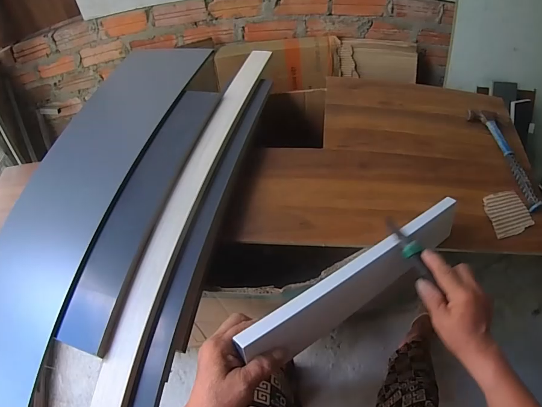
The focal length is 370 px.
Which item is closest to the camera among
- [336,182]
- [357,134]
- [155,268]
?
[155,268]

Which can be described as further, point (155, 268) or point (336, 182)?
point (336, 182)

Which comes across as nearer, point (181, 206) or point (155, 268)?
point (155, 268)

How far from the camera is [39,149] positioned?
1.301m

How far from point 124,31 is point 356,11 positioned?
0.757 metres

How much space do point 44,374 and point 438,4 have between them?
72.65 inches

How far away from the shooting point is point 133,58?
0.845 meters

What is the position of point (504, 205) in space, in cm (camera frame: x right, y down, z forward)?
(44.2, -0.6, 60.5)

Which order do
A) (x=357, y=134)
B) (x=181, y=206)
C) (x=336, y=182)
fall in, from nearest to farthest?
(x=181, y=206) < (x=336, y=182) < (x=357, y=134)

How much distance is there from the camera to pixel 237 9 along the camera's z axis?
1.042 m

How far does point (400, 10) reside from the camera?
3.447ft

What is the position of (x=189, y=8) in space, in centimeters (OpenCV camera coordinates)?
(-27.3, -61.3, 103.5)

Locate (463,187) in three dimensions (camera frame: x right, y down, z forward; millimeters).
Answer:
(365, -38, 639)

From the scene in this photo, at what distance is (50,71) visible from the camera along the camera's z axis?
114.6 cm

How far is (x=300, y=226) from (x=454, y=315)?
301mm

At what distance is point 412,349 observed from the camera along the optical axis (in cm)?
89.5

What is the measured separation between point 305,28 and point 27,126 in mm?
1128

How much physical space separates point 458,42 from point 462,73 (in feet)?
0.367

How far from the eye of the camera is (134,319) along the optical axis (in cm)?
47.5

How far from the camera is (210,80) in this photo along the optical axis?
1161 mm

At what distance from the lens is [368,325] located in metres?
1.071

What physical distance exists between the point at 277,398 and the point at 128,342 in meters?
0.249
